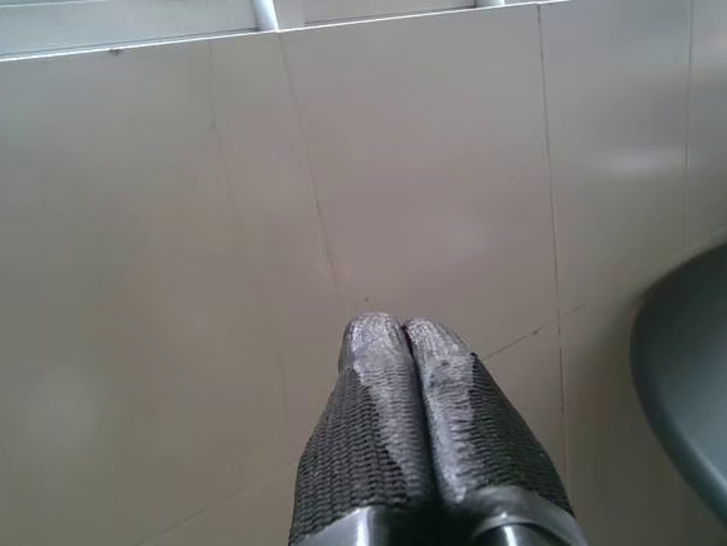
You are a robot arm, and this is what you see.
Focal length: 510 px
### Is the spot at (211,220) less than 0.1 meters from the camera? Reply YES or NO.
NO

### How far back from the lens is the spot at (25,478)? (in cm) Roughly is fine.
24 centimeters

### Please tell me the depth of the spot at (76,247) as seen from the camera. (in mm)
230 millimeters

